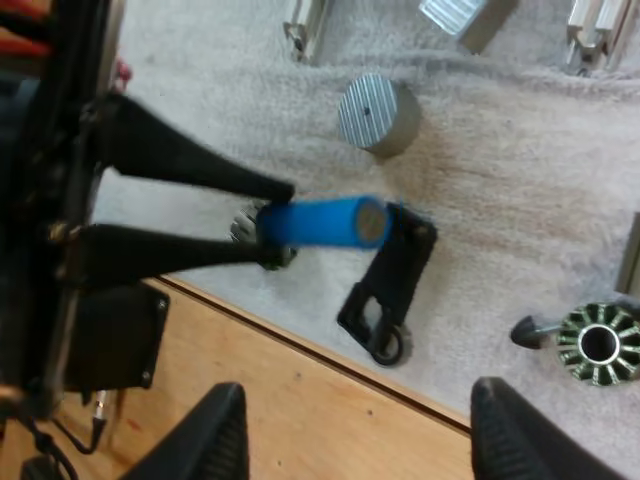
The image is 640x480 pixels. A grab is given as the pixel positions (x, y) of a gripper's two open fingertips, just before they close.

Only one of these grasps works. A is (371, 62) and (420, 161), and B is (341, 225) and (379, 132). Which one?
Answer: A

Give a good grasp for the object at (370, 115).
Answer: [[364, 165], [405, 69]]

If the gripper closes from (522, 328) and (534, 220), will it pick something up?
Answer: No

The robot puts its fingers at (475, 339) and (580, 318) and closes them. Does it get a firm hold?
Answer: No

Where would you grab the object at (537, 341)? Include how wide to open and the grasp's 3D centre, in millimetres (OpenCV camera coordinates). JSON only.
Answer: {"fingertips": [[530, 295], [538, 367]], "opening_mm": 40, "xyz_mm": [118, 46, 348]}

